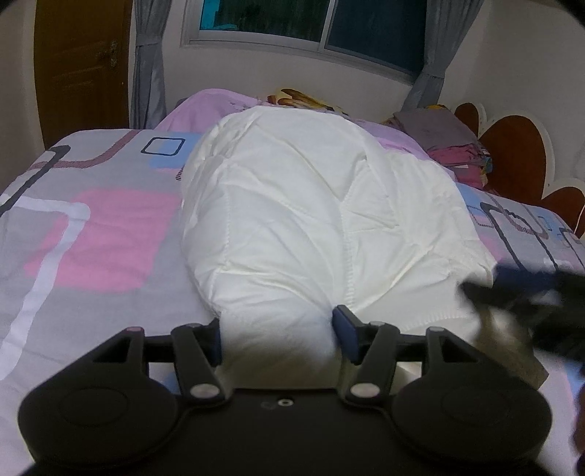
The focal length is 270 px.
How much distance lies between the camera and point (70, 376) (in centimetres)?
5.2

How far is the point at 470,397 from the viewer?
49 mm

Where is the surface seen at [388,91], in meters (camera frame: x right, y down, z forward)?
(0.725, -1.098, 1.587)

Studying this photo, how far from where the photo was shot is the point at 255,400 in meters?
0.058

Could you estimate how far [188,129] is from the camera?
83.0 cm

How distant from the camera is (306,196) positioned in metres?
0.162

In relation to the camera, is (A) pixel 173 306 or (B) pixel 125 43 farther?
(B) pixel 125 43

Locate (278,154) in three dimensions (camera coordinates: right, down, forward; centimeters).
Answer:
(-0.5, -6.2, 17.3)

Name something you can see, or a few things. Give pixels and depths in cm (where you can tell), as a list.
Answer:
- wooden door (80, 66)
- pink cover (205, 103): 85.9 cm
- thick white quilt (311, 205): 16.1 cm
- brown headboard (512, 154)

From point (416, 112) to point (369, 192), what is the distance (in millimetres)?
1722

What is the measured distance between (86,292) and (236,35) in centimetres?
171.0

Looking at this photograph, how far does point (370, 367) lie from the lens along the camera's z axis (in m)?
0.071

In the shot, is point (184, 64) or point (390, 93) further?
point (390, 93)

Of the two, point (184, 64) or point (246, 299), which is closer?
point (246, 299)

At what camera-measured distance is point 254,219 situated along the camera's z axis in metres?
0.150

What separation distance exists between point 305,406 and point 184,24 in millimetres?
1858

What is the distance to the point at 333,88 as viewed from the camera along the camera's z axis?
1.557 m

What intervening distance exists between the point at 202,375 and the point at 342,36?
193.5cm
